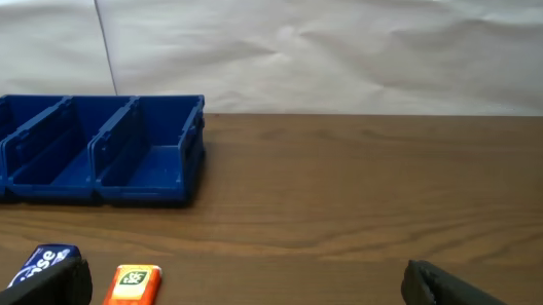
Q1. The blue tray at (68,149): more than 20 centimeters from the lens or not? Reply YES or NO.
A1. YES

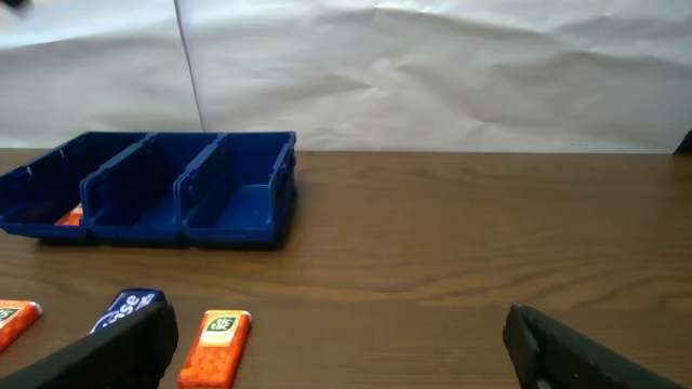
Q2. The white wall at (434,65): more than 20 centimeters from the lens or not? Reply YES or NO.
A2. YES

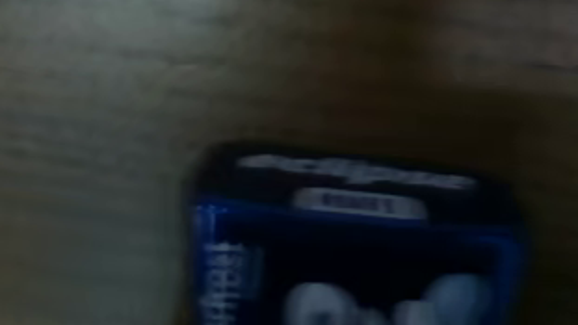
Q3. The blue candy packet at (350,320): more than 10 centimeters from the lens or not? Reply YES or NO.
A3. NO

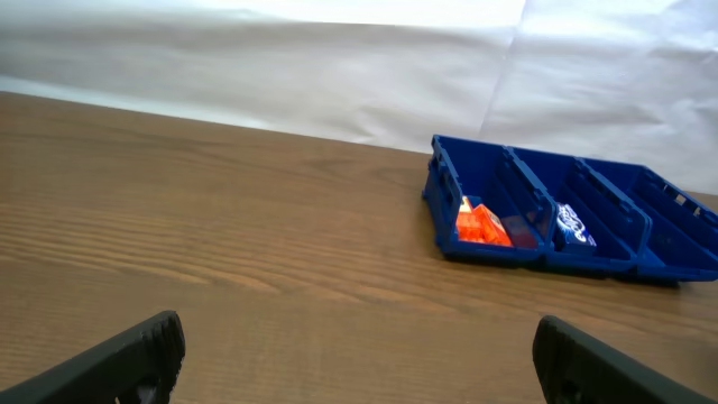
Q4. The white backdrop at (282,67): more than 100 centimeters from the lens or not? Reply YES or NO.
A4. NO

